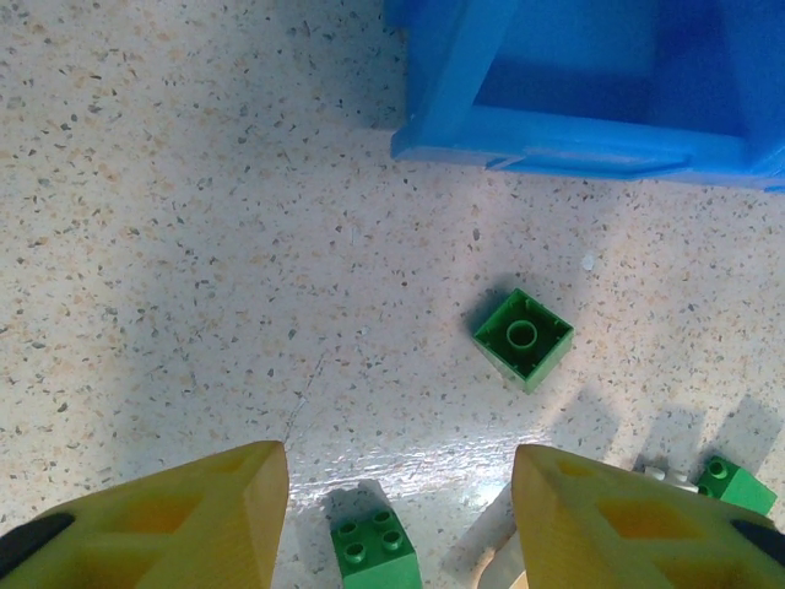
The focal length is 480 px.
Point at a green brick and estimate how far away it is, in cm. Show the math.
Pixel: (374, 551)
Edges: (338, 565), (412, 546)
Apparent size = √((412 − 338)² + (565 − 546)²) = 76 px
Physical size ≈ 3.1 cm
Depth = focal length × physical size / apparent size = 480 × 3.1 / 76 = 19.6 cm
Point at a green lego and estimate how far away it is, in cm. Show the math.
Pixel: (524, 338)
Edges: (498, 368), (549, 311)
Apparent size = √((549 − 498)² + (368 − 311)²) = 76 px
Physical size ≈ 3.4 cm
Depth = focal length × physical size / apparent size = 480 × 3.4 / 76 = 21.5 cm
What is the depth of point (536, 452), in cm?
8.3
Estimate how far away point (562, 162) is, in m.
0.188
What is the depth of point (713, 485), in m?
0.266
